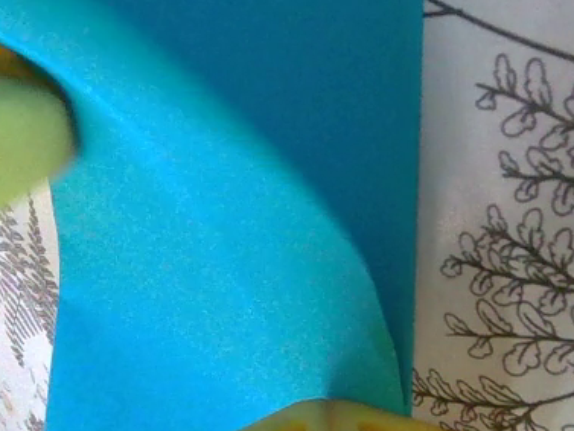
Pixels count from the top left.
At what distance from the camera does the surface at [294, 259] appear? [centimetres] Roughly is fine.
It's about 8 centimetres away.

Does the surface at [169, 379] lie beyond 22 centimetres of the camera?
no

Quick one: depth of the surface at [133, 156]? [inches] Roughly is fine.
Maybe 4 inches.

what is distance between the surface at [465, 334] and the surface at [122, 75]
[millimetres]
61 millimetres or so.

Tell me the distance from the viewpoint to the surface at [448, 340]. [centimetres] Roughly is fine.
Close to 7 centimetres.

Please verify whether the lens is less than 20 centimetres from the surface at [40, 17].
yes

